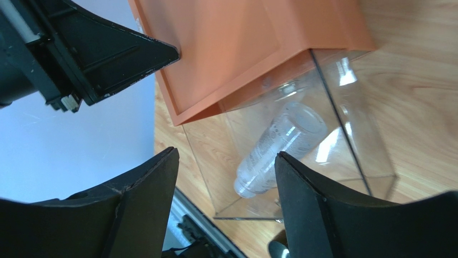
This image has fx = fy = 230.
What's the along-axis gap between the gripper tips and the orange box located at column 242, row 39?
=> 65 millimetres
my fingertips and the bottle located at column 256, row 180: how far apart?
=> 90 millimetres
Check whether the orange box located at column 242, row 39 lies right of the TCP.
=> yes
